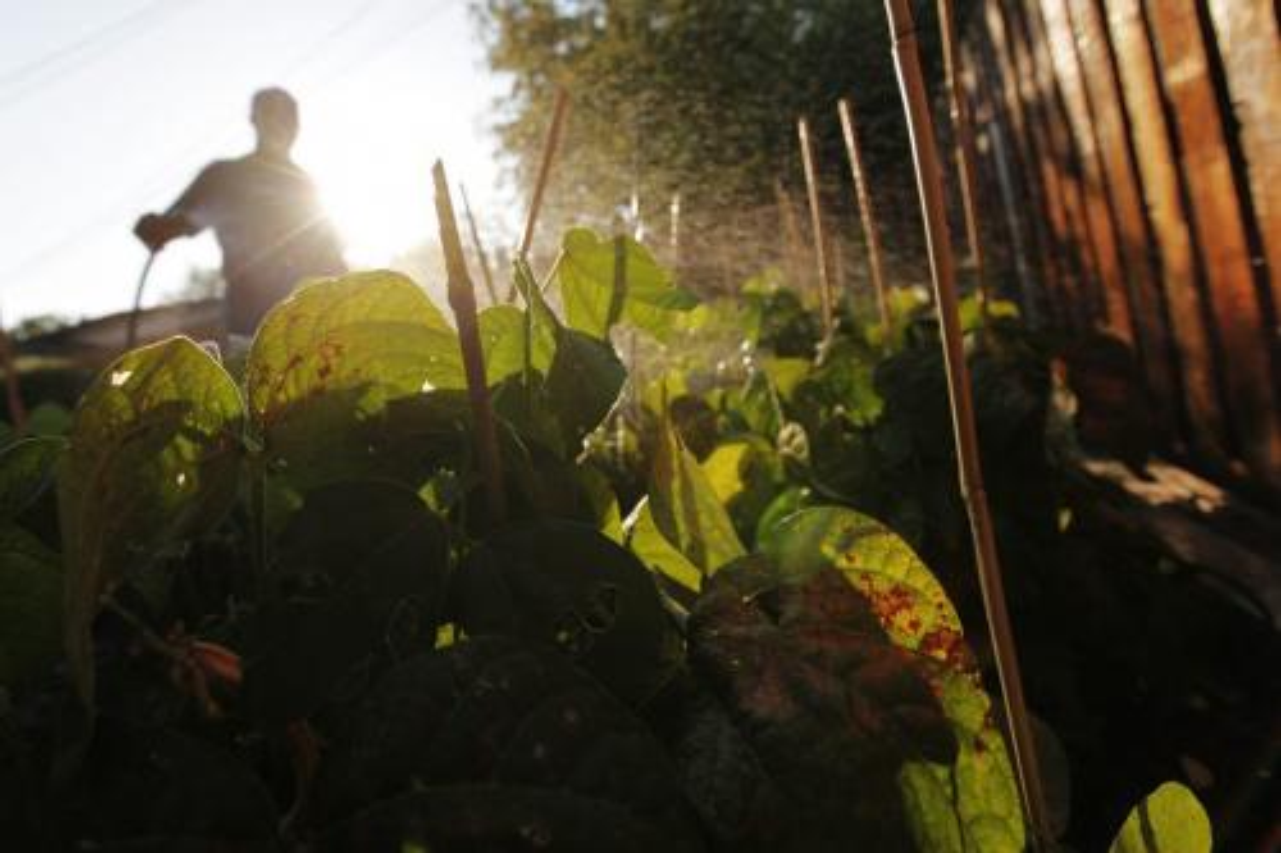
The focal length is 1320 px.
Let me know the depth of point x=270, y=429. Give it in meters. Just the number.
0.652

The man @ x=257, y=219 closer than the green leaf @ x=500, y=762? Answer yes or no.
no

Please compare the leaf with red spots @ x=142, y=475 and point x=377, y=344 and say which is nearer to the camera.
leaf with red spots @ x=142, y=475

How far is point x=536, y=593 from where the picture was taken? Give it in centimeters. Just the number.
62.8

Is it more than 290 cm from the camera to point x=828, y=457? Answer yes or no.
no

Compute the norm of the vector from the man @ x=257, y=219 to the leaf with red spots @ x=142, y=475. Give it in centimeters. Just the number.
412.8

